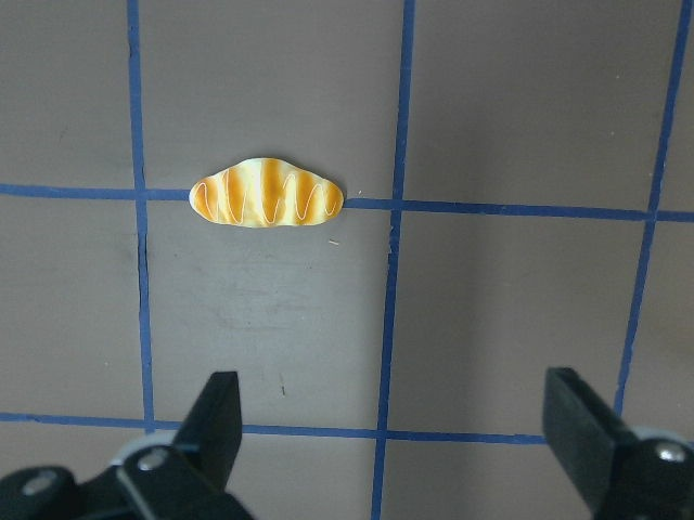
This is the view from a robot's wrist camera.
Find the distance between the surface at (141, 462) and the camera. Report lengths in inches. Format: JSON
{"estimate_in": 3.8}
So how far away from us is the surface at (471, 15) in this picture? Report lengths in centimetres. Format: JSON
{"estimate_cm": 42.3}
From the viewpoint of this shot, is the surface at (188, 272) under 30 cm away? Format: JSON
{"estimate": false}
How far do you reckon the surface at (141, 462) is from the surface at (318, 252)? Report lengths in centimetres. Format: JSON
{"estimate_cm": 37.5}
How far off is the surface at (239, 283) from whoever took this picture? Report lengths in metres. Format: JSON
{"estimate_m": 0.475}
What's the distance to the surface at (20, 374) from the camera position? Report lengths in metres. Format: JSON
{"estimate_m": 0.497}
